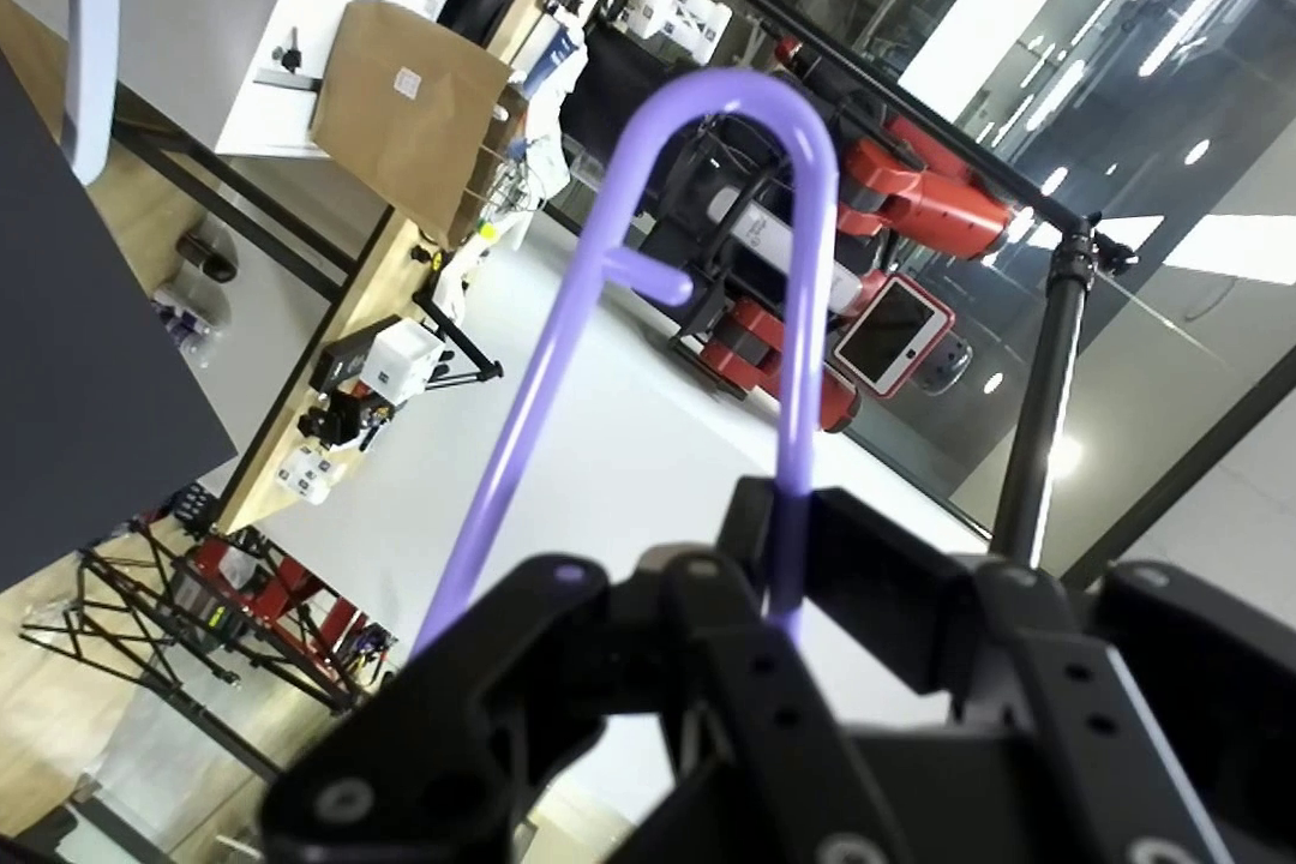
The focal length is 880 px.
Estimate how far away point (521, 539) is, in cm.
227.8
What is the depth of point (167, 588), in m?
2.888
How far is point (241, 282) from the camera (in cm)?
228.8
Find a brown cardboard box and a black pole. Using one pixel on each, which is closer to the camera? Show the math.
Brown cardboard box: at (408, 130), depth ≈ 132.6 cm
Black pole: at (1069, 280), depth ≈ 63.2 cm
Comparison: 63.2 < 132.6
Closer: black pole
